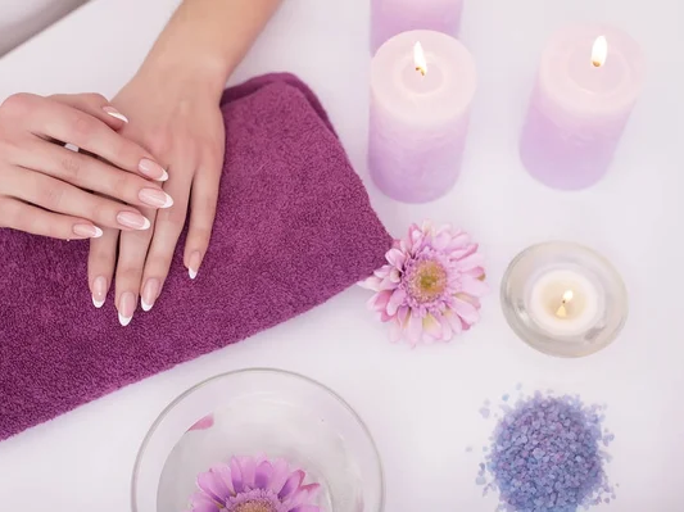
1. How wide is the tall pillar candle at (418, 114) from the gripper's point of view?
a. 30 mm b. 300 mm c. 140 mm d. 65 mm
d.
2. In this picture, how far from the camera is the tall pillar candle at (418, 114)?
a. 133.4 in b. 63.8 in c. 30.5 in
c.
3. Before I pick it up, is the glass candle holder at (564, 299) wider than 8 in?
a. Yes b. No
b.
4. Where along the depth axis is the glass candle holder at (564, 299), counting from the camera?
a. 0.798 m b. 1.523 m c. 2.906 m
a.
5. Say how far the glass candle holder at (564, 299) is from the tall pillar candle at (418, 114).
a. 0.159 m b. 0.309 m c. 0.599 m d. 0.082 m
a.
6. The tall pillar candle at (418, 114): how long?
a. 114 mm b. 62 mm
a.
